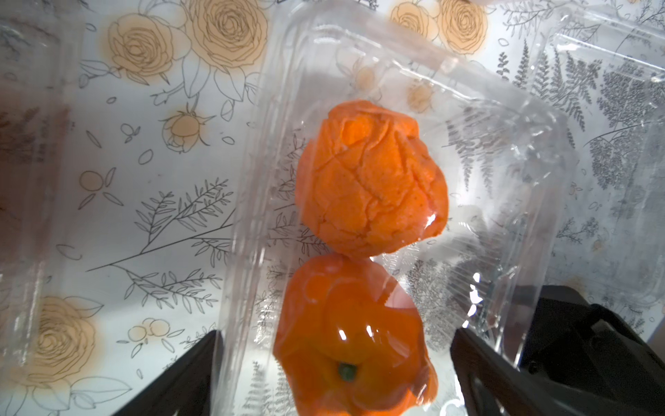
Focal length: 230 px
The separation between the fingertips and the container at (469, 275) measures 13.0 cm.
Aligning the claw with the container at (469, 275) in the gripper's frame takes 10.1 cm right and 3.5 cm down.
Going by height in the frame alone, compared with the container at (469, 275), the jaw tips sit lower.
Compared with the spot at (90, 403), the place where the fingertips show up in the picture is higher.
